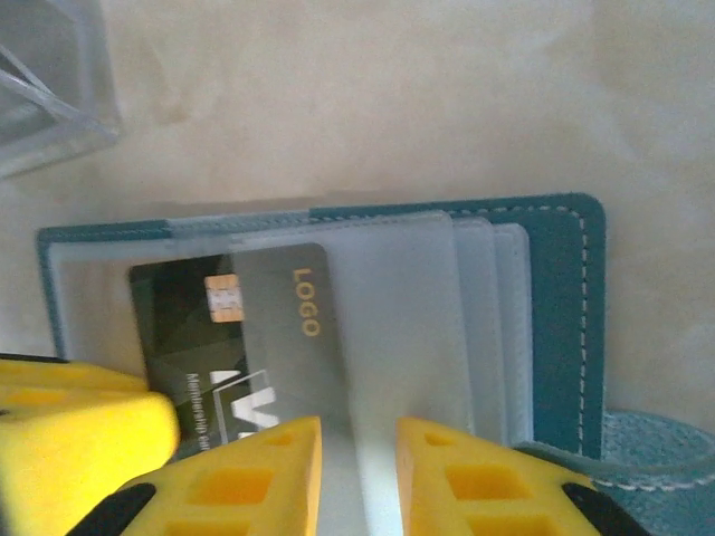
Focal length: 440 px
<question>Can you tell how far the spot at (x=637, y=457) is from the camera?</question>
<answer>About 7.7 cm</answer>
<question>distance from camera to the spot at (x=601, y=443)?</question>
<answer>About 7.9 cm</answer>
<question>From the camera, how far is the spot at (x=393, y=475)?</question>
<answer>About 9.3 cm</answer>
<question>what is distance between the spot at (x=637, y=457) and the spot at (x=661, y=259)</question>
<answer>About 3.5 cm</answer>
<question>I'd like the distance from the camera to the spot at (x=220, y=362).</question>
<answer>About 10.3 cm</answer>
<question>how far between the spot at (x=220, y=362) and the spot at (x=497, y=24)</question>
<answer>About 9.1 cm</answer>
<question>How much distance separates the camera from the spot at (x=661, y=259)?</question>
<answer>About 7.5 cm</answer>
